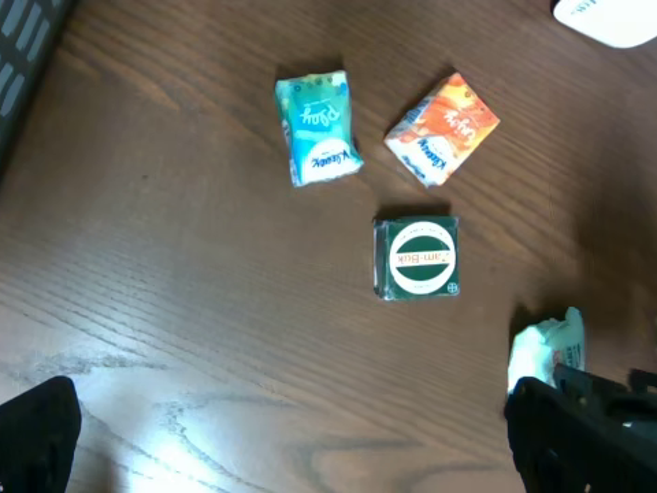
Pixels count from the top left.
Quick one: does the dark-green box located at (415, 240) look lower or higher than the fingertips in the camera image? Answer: Higher.
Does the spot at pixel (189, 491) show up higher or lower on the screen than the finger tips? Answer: Lower.
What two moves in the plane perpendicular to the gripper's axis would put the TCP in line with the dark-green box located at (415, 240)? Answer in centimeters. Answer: Right: 9.6cm / down: 7.3cm.
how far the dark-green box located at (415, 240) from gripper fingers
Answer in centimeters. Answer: 26.7cm.
